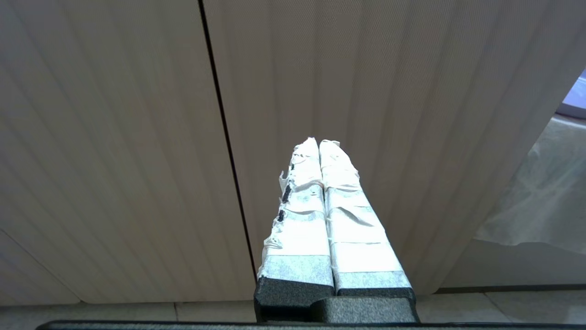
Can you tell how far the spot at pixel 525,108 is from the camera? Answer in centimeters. Roughly 35.5 centimeters
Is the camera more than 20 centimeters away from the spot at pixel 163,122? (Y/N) Y
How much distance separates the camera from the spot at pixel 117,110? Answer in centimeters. Roughly 34.2 centimeters
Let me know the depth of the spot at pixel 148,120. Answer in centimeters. Roughly 35.2 centimeters
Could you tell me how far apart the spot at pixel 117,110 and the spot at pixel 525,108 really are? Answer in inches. Roughly 18.9 inches
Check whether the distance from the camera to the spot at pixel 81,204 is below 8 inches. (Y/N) N
